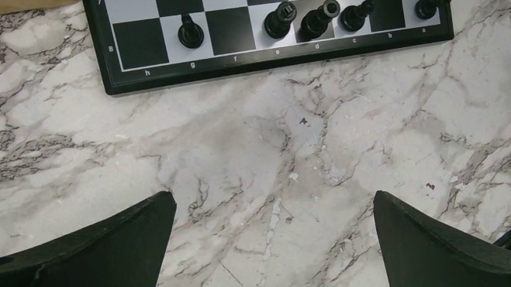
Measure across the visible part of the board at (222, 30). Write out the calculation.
Real span ≈ 28.1 cm
Edge pixels: (91, 30), (452, 30)
Span in the image = 452 - 91 = 361 px
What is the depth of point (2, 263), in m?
0.073
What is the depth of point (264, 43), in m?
0.251
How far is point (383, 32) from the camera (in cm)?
27.1
